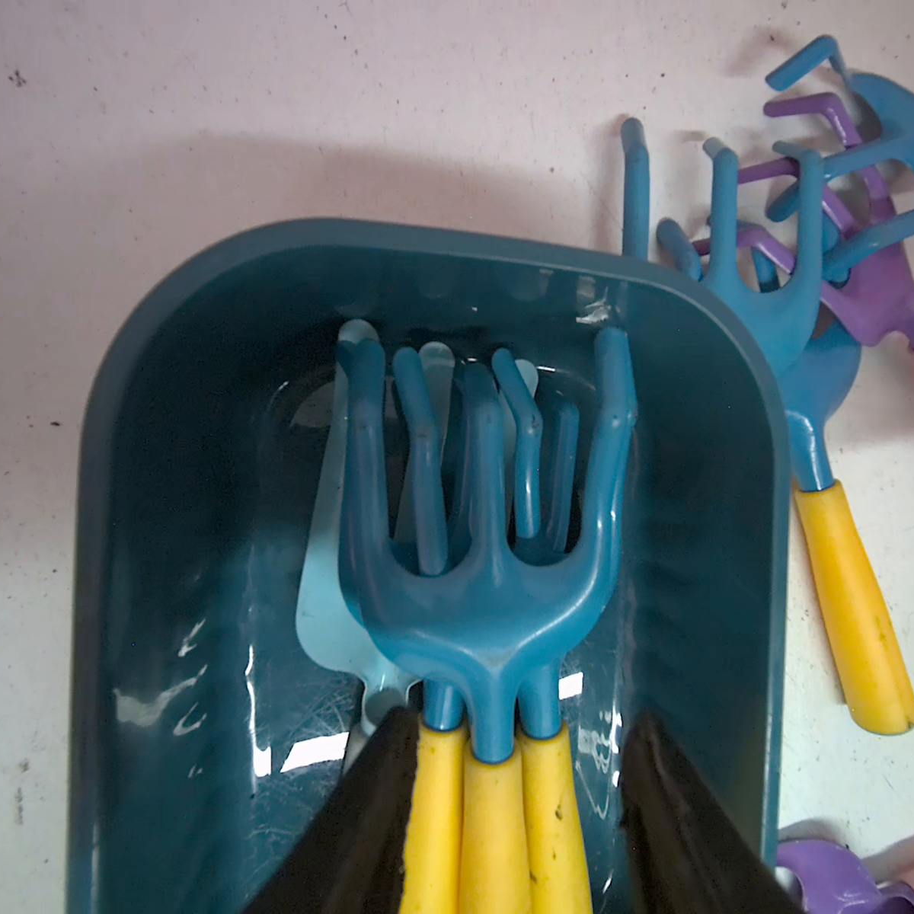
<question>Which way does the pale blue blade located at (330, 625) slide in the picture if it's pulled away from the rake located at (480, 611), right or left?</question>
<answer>left</answer>
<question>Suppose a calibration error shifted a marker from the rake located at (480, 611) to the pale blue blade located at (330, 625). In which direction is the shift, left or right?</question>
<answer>left</answer>
